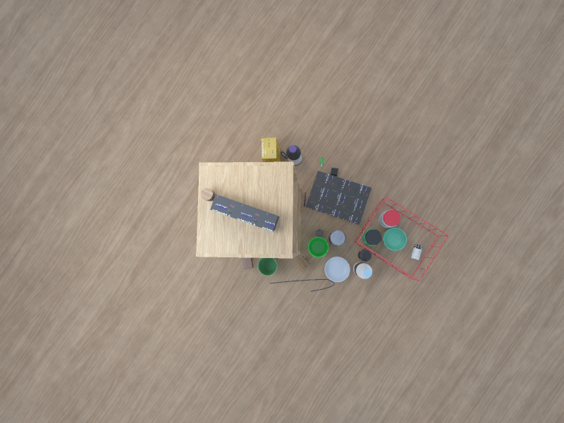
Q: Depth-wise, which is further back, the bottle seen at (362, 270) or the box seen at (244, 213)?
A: the bottle
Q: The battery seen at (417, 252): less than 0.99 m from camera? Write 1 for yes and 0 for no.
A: 0
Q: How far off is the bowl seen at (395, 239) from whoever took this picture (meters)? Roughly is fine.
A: 1.5 m
